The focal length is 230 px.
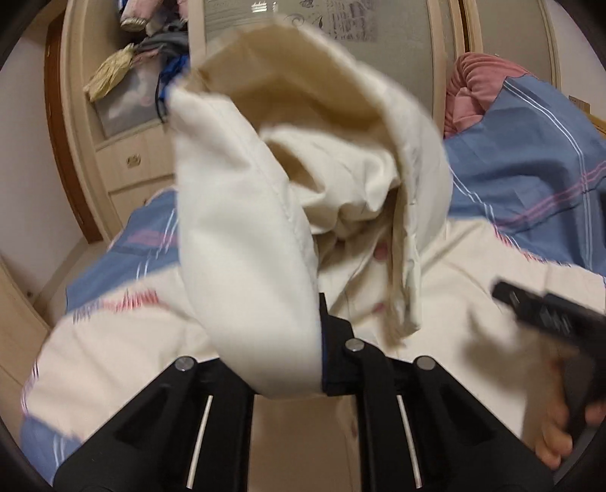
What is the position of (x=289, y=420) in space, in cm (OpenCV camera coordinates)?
(-0.9, 12.6, 12.9)

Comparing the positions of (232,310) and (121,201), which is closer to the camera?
(232,310)

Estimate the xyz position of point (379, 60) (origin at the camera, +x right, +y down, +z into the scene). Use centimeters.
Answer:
(24.2, -57.1, 53.4)

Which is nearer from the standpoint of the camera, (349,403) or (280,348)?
(280,348)

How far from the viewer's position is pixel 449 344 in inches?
6.20

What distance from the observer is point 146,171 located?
71.3 centimetres

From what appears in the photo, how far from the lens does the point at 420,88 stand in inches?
23.11

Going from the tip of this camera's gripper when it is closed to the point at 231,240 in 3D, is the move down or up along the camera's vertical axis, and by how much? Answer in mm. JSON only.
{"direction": "up", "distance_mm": 35}

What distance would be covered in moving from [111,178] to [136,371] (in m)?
0.940

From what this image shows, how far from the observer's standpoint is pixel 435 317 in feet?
0.592

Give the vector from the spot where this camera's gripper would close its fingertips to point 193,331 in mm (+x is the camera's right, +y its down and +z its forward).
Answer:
(-95, 43, 47)

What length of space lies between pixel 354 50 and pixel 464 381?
794 millimetres

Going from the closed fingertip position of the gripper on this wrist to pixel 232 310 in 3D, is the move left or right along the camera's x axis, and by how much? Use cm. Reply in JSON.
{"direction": "left", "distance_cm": 2.0}

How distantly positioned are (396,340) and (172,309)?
21.1cm

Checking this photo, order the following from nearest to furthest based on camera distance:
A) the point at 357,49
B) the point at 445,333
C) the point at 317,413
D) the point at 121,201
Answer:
1. the point at 317,413
2. the point at 445,333
3. the point at 357,49
4. the point at 121,201

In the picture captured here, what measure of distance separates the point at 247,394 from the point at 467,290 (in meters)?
0.229

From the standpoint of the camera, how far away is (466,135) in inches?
17.52

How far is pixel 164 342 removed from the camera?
0.167 metres

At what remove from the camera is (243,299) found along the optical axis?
6.4 centimetres

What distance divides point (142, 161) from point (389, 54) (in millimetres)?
942

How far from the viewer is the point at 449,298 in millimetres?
191

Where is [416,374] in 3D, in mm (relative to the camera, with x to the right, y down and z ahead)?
(37, 43, 60)

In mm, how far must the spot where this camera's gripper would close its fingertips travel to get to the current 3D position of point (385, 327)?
90

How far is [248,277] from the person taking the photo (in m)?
0.067

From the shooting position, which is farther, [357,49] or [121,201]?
[121,201]

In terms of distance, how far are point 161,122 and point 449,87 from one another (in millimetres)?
1009

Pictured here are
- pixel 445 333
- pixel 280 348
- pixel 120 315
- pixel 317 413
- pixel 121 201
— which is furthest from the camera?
pixel 121 201
